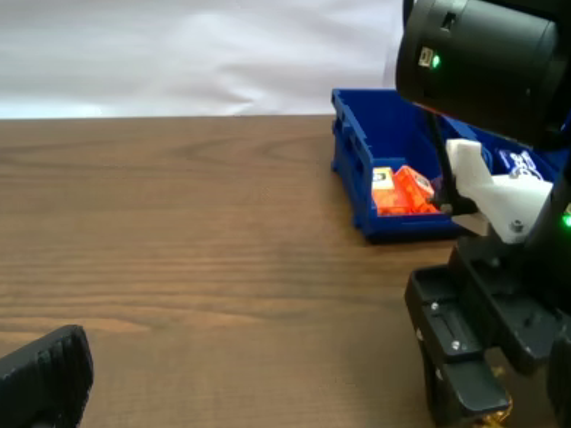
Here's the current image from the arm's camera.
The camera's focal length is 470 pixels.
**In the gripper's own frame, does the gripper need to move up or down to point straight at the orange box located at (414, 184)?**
down

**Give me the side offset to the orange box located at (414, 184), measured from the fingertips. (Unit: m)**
right 0.074 m

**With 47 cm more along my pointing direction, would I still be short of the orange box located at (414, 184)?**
no

